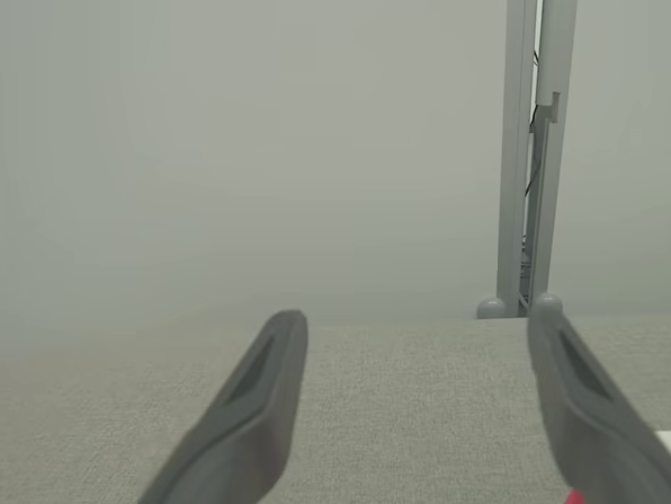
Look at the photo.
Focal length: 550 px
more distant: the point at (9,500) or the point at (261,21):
The point at (261,21).
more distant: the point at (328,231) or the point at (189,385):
The point at (328,231).
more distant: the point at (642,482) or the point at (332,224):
The point at (332,224).
